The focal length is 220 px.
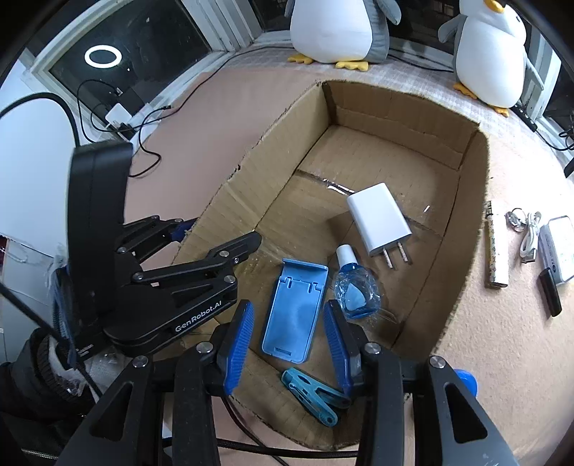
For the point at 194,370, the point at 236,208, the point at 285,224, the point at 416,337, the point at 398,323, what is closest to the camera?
the point at 194,370

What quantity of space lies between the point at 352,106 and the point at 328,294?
0.186 metres

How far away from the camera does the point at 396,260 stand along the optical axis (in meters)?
0.160

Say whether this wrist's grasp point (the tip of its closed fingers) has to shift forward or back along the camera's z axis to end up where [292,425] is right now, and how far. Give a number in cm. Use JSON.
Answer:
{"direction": "back", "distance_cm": 3.1}

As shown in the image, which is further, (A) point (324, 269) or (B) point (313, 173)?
(B) point (313, 173)

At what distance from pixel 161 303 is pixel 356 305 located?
125 mm

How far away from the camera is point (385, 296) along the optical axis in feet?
0.505

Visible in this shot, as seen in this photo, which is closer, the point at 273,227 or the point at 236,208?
the point at 236,208

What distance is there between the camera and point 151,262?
0.244m

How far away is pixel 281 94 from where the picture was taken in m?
0.273

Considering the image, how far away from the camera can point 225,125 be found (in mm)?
283

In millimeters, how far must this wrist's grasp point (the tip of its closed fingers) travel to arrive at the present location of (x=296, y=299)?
36

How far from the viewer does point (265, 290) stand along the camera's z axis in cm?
18.2

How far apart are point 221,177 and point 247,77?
257mm

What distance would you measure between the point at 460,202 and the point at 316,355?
0.170 m

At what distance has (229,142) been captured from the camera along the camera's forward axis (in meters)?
0.265

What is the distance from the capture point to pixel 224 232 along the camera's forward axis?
0.579 ft

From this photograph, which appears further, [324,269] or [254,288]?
[254,288]

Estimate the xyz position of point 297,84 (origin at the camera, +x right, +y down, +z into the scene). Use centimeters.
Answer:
(1.5, -25.4, 27.4)

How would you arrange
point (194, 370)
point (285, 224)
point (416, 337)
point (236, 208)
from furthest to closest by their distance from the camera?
point (285, 224), point (236, 208), point (416, 337), point (194, 370)

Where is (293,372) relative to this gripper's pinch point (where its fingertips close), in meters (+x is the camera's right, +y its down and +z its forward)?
(0.003, 0.055, 0.015)

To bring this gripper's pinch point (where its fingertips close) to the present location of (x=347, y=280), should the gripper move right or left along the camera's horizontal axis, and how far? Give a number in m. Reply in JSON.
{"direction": "right", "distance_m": 0.042}

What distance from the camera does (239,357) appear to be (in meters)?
0.082

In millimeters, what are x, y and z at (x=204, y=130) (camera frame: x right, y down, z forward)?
(-132, -187, 296)

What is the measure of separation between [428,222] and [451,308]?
0.093 metres

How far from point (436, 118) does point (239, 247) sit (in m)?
0.206

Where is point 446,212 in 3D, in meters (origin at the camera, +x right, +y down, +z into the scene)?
(0.137, -0.031, 0.155)
